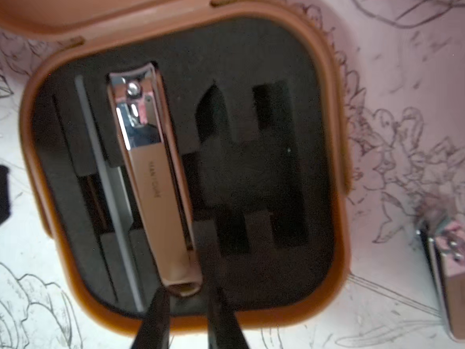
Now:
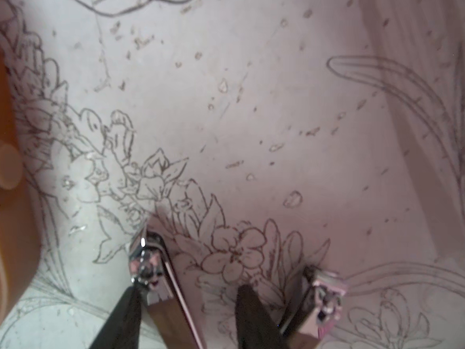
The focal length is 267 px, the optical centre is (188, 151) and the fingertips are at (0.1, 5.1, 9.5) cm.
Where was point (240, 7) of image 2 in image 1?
out of view
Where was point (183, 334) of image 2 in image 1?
out of view
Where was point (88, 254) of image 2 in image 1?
[369, 235]
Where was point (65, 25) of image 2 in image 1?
[369, 41]
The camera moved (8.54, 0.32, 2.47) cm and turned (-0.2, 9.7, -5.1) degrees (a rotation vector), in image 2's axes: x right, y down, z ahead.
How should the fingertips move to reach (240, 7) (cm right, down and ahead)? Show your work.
Same point in image 1: out of view, so can't triangulate
Depth by eye ≈ 7.8 cm
Right of the camera ≈ 1.5 cm
Down from the camera ≈ -3.9 cm
From the fingertips = (right, down, depth) − fingertips = (1.5, -3.9, 7.8) − (0.1, 5.1, 9.5) = (1.4, -9.0, -1.7) cm
Between the fingers? no
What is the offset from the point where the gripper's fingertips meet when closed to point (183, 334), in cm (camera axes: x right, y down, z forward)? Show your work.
Same point in image 1: out of view, so can't triangulate
Depth by eye ≈ 9.2 cm
Right of the camera ≈ -0.2 cm
Down from the camera ≈ 6.0 cm
From the fingertips = (right, down, depth) − fingertips = (-0.2, 6.0, 9.2) − (0.1, 5.1, 9.5) = (-0.3, 0.9, -0.3) cm
Between the fingers? yes
